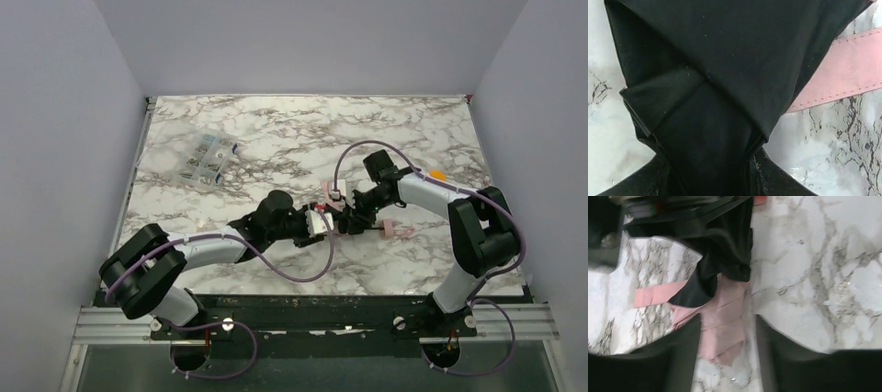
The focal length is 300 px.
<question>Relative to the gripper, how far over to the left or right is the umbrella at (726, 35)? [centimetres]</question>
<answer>right: 0.5 centimetres</answer>
